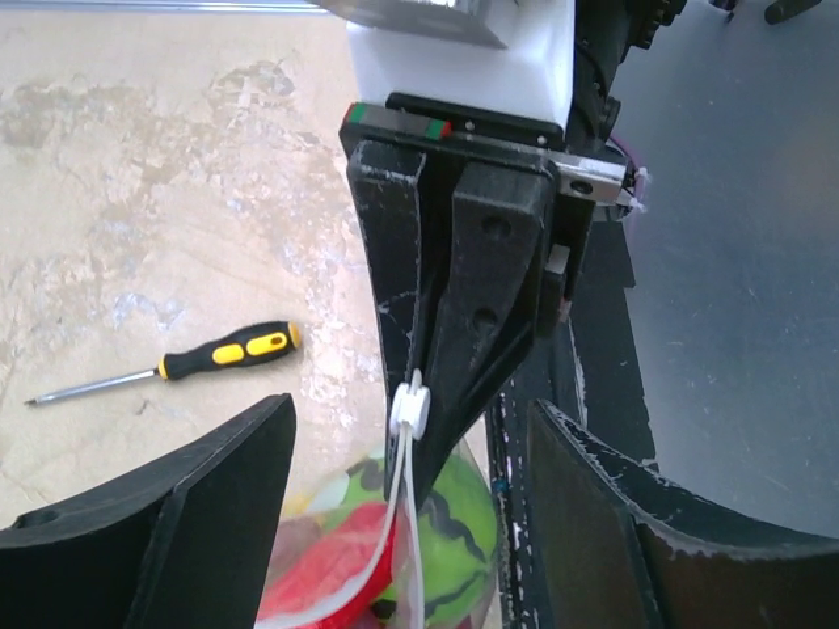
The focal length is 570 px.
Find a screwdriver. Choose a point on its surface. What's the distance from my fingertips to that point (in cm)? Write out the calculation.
Where the fingertips would meet: pixel (409, 411), depth: about 14.8 cm
Screwdriver: pixel (261, 341), depth: about 41.6 cm
Forward = object depth - fingertip depth = 41.6 - 14.8 = 26.8 cm
Right of the fingertips: about -12.2 cm
Down from the fingertips: about -0.7 cm
Distance = sqrt(forward^2 + right^2 + down^2) = sqrt(26.8^2 + (-12.2)^2 + (-0.7)^2) = 29.5 cm
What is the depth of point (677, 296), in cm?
47.7
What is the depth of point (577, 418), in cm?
42.9
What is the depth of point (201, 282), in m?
0.464
